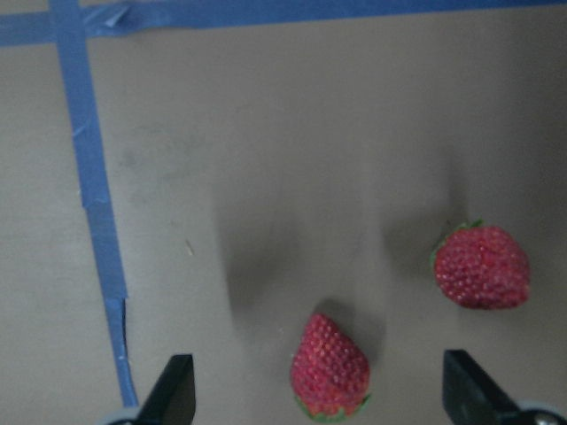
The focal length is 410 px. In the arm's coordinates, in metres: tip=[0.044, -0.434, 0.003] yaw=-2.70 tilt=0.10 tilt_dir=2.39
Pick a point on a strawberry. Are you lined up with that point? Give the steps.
Strawberry: at (330, 367)
Going straight down, the gripper lands at: (316, 361)
Gap right in the picture ~ 0.004 m
Gap up in the picture ~ 0.003 m
Picture right, in the arm's axes = (cos(yaw), sin(yaw)) = (cos(-2.70), sin(-2.70)) = (-0.904, -0.427)
Picture up, in the arm's axes = (-sin(yaw), cos(yaw)) = (0.427, -0.904)
Move = gap right * picture right + gap up * picture up = 0.004 * (-0.904, -0.427) + 0.003 * (0.427, -0.904) = (-0.002, -0.004) m
Goal = tip + move = (0.044, -0.434) + (-0.002, -0.004) = (0.042, -0.438) m
Length of the move = sqrt((-0.002)**2 + (-0.004)**2) = 0.004 m
Lined up (within 0.02 m)? 0.004 < 0.02, so yes
